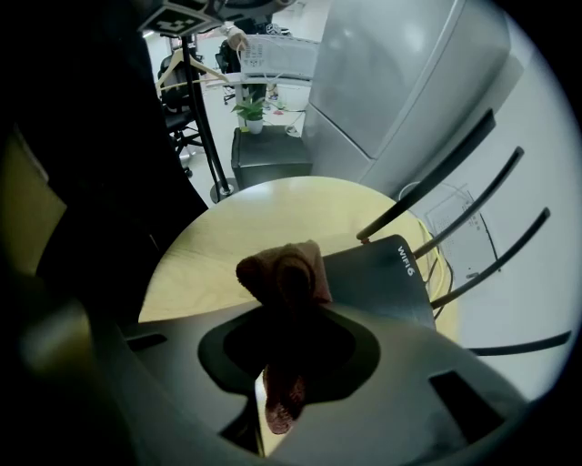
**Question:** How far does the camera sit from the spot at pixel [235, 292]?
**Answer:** 15.1 centimetres

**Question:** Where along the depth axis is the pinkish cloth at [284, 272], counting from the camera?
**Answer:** 8.4 centimetres

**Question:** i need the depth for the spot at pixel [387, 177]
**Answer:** 52.5 centimetres

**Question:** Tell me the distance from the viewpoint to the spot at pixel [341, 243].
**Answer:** 19.9 centimetres

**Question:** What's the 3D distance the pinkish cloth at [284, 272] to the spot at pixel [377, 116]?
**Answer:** 47.8 centimetres

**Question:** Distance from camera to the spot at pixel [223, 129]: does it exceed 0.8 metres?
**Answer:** yes

